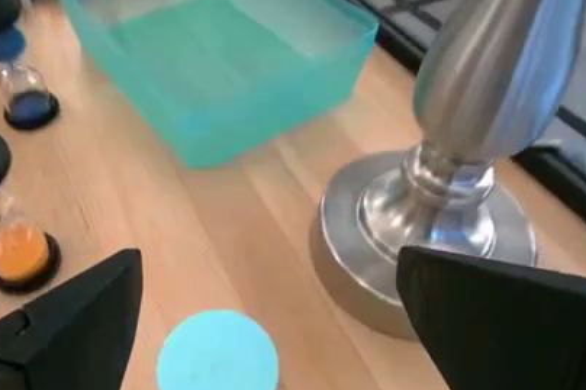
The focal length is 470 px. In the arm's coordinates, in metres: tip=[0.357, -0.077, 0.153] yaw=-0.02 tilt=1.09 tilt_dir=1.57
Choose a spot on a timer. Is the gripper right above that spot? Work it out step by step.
Timer: at (221, 374)
Spot straight below the gripper: (270, 382)
Error right in the image ≈ -0.017 m
Error up in the image ≈ 0.003 m
Image right, in the arm's axes = (cos(yaw), sin(yaw)) = (cos(-0.02), sin(-0.02)) = (1.000, -0.020)
Image up, in the arm's axes = (-sin(yaw), cos(yaw)) = (0.020, 1.000)
Move = error right × image right + error up × image up = -0.017 × (1.000, -0.020) + 0.003 × (0.020, 1.000) = (-0.017, 0.003) m
New position = tip + move = (0.357, -0.077) + (-0.017, 0.003) = (0.340, -0.074) m
Length of the move = √((-0.017)² + 0.003²) = 0.017 m
Lined up (within 0.02 m)? 0.017 < 0.02, so yes
